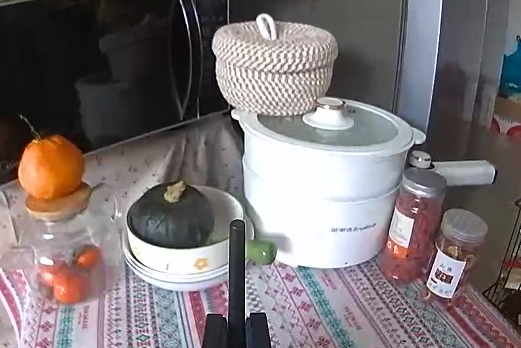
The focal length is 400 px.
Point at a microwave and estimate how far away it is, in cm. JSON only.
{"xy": [101, 63], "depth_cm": 54.2}
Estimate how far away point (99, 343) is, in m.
0.428
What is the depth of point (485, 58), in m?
0.927
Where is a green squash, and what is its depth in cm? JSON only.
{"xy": [170, 214], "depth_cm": 47.9}
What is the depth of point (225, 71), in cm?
51.3
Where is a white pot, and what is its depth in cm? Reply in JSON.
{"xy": [323, 173], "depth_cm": 45.7}
